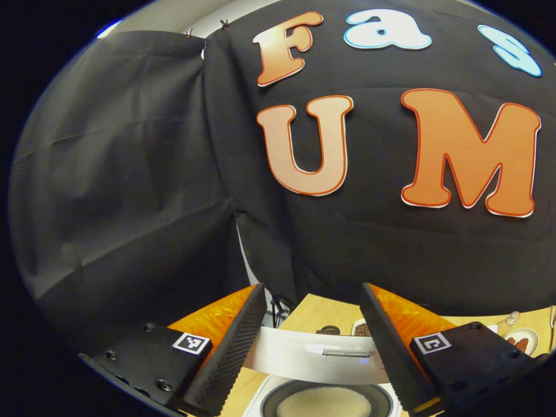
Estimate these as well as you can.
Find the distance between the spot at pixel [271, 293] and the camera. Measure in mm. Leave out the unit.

1042

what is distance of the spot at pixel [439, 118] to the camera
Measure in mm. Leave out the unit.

289

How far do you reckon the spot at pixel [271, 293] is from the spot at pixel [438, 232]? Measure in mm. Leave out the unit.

919

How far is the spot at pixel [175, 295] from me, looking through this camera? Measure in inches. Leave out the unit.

25.3

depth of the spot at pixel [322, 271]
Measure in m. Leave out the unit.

0.700

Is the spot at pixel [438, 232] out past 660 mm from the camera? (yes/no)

no

